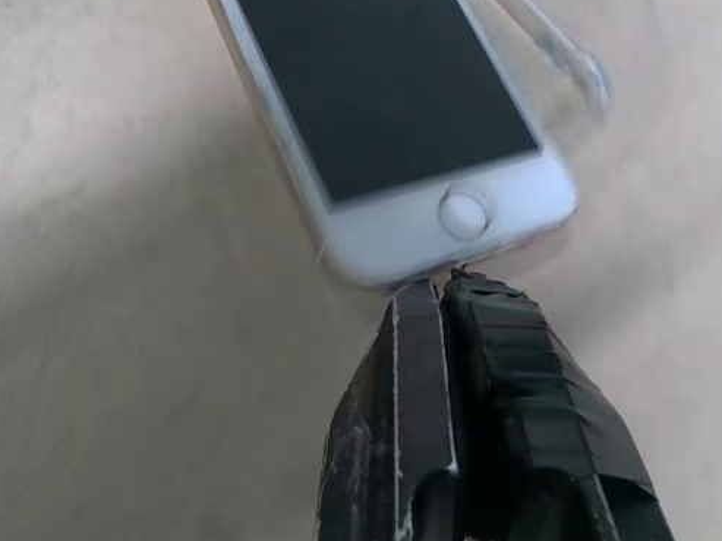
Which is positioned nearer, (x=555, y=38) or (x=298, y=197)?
(x=298, y=197)

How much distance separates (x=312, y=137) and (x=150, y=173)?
34 millimetres

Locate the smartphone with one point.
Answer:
[365,59]

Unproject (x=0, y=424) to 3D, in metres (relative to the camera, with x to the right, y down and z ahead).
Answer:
(-0.062, 0.026, 0.102)

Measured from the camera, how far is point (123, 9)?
12.7cm

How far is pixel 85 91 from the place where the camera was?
121mm

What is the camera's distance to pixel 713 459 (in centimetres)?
12.7

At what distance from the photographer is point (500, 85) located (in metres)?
0.130

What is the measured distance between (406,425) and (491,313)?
0.023 metres

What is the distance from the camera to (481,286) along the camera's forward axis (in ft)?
0.284

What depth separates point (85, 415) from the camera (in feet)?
0.344

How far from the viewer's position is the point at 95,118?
120 mm

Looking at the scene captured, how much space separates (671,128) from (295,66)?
0.103m

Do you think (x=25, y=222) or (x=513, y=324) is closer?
(x=513, y=324)

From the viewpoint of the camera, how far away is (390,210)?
111 millimetres

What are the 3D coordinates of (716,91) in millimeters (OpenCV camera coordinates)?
(103, -51, 160)

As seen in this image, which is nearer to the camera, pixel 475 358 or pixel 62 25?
pixel 475 358

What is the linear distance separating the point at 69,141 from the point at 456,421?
99 millimetres
